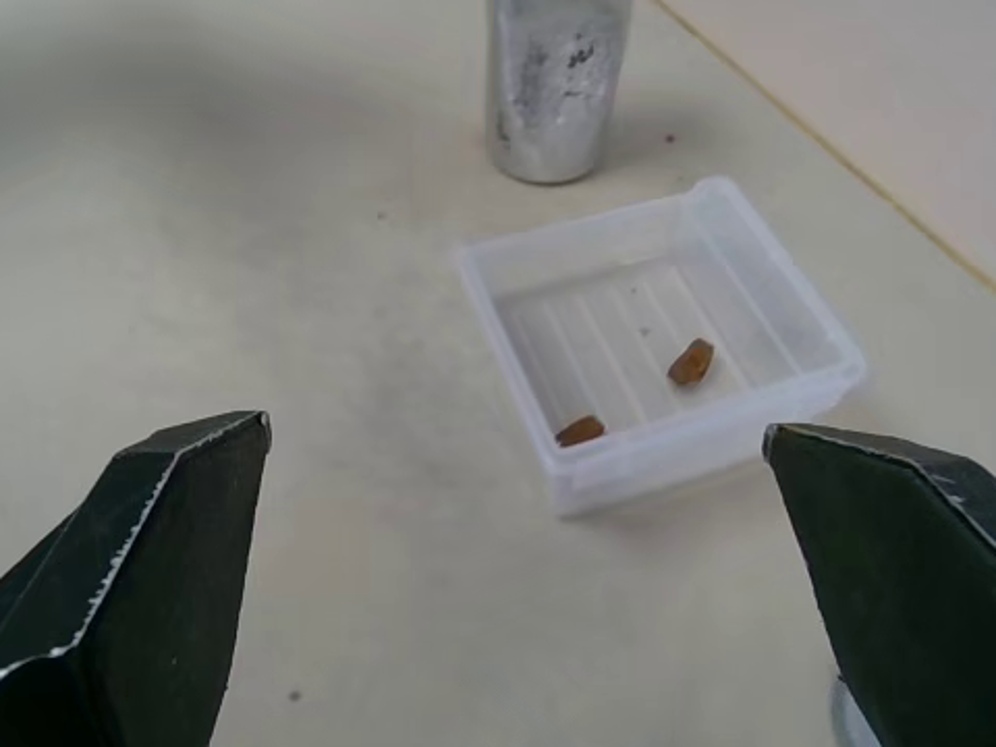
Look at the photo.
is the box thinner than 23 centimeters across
Yep.

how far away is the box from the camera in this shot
About 30.4 centimeters.

